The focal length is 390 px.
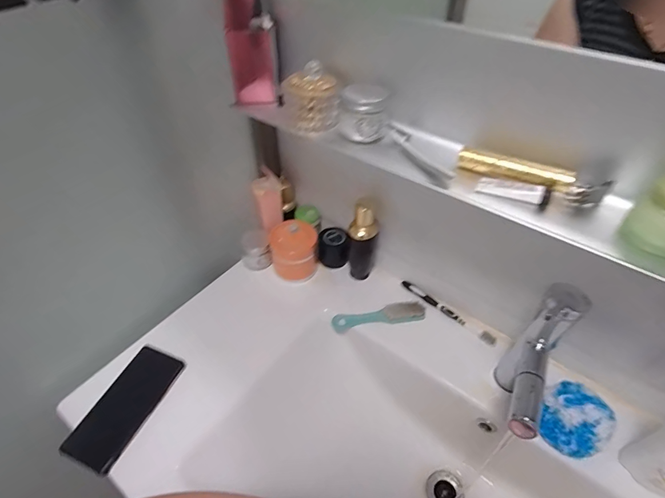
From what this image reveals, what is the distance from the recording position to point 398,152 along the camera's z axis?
1.582 feet

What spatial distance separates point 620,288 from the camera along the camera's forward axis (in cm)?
54.1

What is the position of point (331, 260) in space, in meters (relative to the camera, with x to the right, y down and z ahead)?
(-0.001, 0.023, 0.751)

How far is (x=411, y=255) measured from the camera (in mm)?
715

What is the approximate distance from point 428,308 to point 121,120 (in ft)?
1.786

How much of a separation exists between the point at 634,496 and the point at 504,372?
234 mm

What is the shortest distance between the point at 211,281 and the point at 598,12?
2.991ft

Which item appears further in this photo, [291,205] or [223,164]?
[291,205]

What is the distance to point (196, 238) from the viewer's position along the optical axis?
0.679m

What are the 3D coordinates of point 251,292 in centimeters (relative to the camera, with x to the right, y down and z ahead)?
(-15.0, 8.0, 72.6)

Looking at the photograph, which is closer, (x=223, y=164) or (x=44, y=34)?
(x=44, y=34)

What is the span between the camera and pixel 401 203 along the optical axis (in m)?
0.689

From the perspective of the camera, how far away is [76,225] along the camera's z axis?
54.1cm

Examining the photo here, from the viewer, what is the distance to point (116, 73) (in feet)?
1.320

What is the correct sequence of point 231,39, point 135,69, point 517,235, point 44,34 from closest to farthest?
point 44,34 < point 135,69 < point 231,39 < point 517,235

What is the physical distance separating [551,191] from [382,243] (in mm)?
343

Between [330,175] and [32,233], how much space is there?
46.8 centimetres

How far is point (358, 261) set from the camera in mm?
731

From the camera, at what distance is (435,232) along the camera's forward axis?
69.0 centimetres

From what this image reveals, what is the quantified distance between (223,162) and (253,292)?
9.60 inches

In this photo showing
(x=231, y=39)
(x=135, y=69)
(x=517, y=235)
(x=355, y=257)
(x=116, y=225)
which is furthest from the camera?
(x=355, y=257)

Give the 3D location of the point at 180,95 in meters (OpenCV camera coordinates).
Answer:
(-0.191, -0.193, 0.489)

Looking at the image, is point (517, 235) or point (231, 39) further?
point (517, 235)
